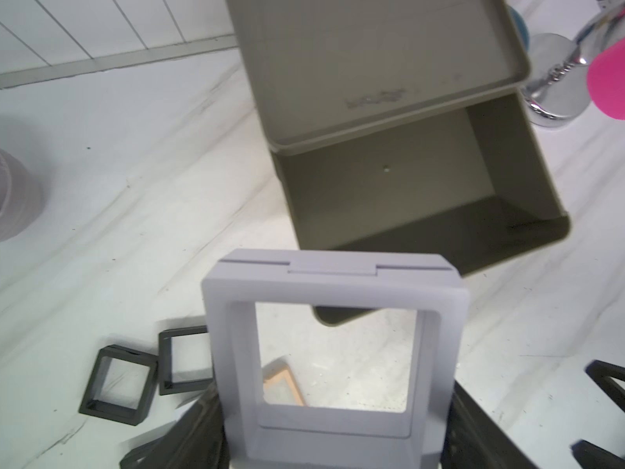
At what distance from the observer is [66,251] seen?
1.151ft

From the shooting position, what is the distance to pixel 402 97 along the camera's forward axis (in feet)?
0.568

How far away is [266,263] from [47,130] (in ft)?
1.534

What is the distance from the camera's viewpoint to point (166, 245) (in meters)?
0.358

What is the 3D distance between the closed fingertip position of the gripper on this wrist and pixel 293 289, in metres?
0.049

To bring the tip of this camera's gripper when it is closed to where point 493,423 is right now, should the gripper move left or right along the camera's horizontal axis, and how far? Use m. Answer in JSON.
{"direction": "right", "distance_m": 0.043}

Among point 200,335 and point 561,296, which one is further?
point 561,296

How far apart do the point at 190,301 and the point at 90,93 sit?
0.302m

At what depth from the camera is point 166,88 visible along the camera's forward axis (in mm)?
383

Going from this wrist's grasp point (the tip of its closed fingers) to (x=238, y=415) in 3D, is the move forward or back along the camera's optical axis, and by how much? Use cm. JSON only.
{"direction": "back", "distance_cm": 1.7}

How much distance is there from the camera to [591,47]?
344 mm

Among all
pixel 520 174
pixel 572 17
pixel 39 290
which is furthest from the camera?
pixel 572 17

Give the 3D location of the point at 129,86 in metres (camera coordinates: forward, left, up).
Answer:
(0.381, 0.255, 0.194)

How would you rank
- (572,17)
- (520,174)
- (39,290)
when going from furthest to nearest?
(572,17)
(39,290)
(520,174)

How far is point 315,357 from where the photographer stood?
1.155 ft

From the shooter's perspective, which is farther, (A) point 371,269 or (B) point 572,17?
(B) point 572,17

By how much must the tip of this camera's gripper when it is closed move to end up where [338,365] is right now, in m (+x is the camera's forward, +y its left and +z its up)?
(0.258, -0.031, -0.115)

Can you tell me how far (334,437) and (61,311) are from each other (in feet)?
1.347

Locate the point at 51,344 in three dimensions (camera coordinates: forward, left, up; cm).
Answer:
(33.8, 31.8, -12.6)

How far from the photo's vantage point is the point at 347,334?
0.357 m

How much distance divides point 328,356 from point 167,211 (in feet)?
0.928

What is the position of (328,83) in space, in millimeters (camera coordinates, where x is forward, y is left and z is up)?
(173, -11, 93)

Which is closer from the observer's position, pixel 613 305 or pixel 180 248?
pixel 180 248

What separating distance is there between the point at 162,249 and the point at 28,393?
0.701 feet

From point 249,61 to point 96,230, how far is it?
0.319 metres

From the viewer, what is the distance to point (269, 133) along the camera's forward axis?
0.543 ft

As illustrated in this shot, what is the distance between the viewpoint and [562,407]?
36.2 centimetres
